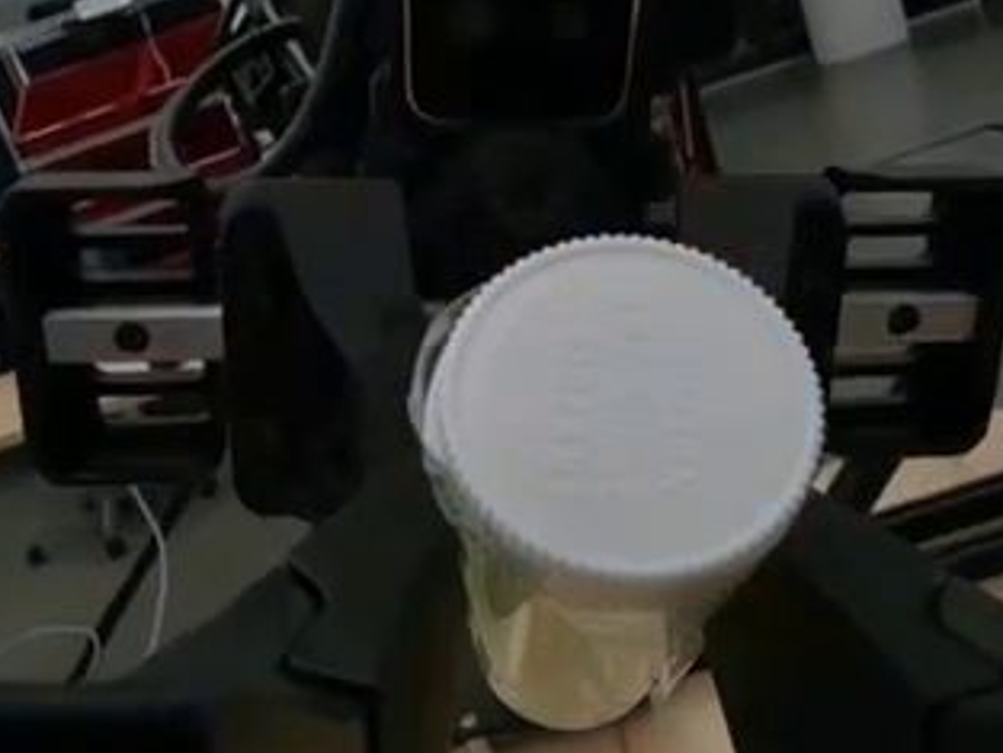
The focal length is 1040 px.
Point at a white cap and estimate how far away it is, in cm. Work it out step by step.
Pixel: (620, 405)
Edge pixels: (462, 321), (794, 515)
Span in the image = √((794 − 462)² + (515 − 321)²) = 385 px
Real span ≈ 2.6 cm
Distance from the camera = focal length × real span / span in the image = 1040 × 2.6 / 385 = 7.0 cm
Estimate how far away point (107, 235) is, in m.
0.183
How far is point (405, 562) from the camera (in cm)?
7.7
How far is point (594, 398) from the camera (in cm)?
7.0
